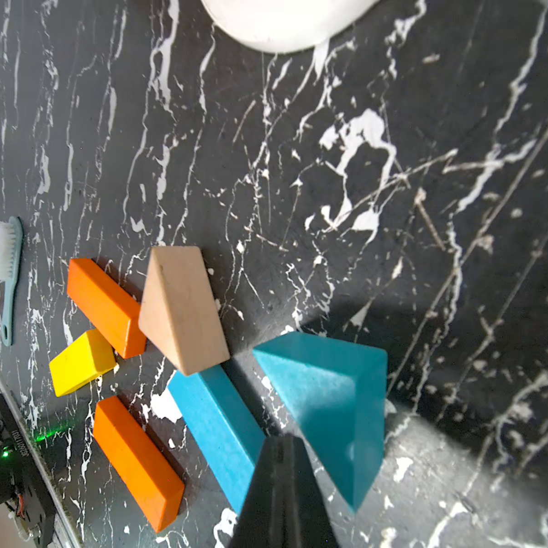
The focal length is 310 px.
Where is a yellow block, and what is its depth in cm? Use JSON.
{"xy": [86, 360], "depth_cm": 22.5}
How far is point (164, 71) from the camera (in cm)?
17.3
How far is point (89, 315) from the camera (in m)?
0.217
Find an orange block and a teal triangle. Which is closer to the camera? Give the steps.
Orange block: at (144, 471), depth ≈ 18.9 cm
Teal triangle: at (327, 375), depth ≈ 9.3 cm
Comparison: 9.3 < 18.9
Answer: teal triangle
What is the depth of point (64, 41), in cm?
24.0
